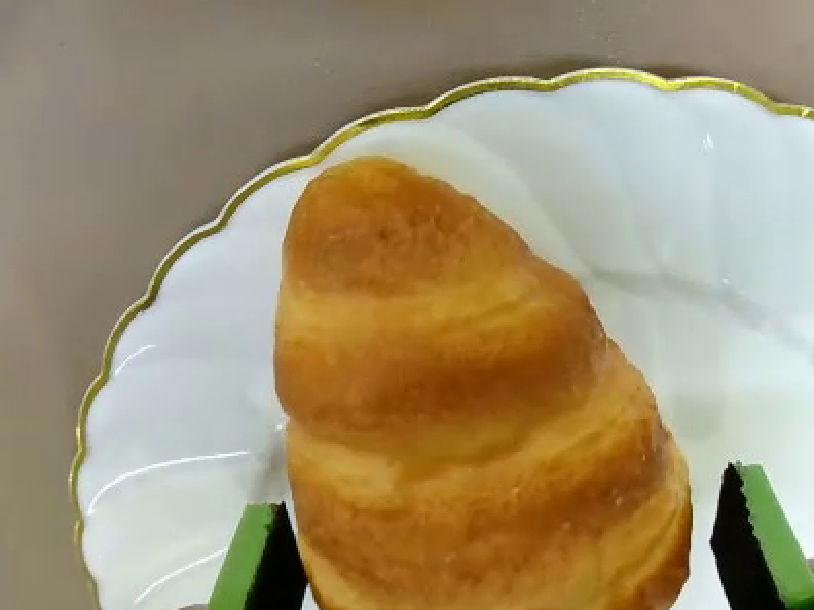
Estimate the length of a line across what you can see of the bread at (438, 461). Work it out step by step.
True size ≈ 6.0 cm
Edges: (299, 531), (631, 365)
Apparent size = √((631 − 299)² + (531 − 365)²) = 371 px
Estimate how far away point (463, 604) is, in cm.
10.5
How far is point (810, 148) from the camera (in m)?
0.118
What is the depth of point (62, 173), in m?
0.131
